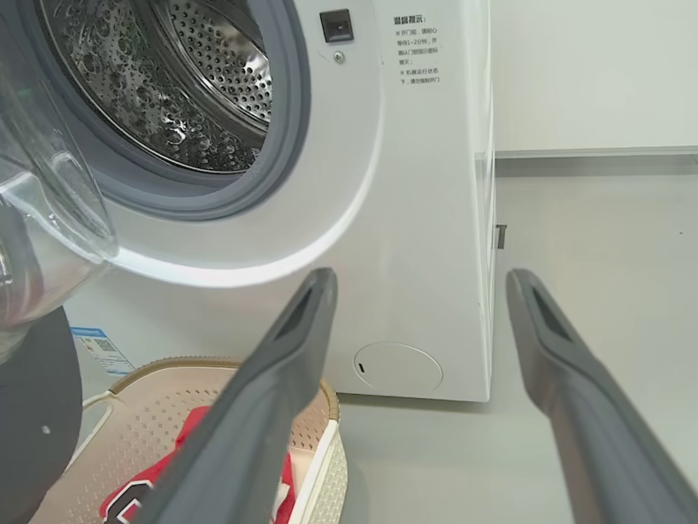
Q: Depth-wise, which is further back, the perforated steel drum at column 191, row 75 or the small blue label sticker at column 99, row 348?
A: The perforated steel drum.
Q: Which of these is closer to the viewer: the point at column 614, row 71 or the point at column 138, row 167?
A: The point at column 138, row 167.
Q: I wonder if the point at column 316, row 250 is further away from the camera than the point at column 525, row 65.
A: Nope.
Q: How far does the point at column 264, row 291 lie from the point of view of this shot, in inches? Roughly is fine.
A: Around 19in.
